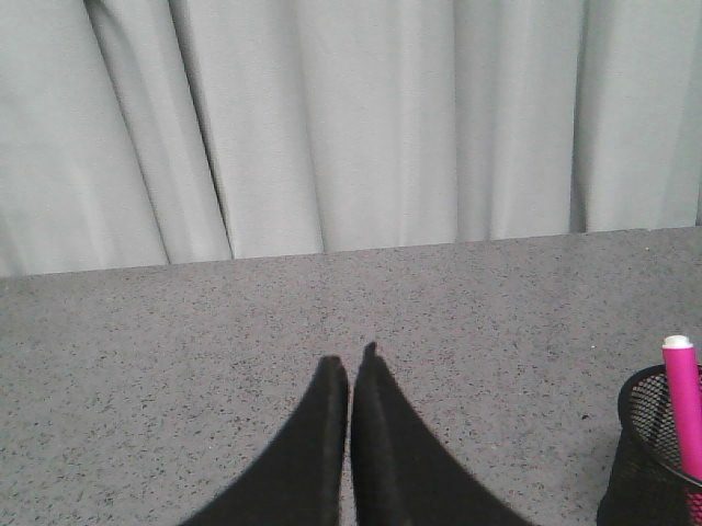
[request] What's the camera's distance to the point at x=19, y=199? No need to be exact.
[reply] 58 cm
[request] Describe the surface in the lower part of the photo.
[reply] It is a flat, grey, finely speckled surface.
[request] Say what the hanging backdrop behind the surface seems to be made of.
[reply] Pale fabric, like a curtain.
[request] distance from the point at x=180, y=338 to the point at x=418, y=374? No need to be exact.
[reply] 22 cm
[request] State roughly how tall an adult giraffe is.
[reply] About 4.5 to 5.5 metres.
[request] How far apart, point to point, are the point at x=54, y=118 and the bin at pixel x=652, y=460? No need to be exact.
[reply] 56 cm
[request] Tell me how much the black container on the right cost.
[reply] Can't tell from the photo.
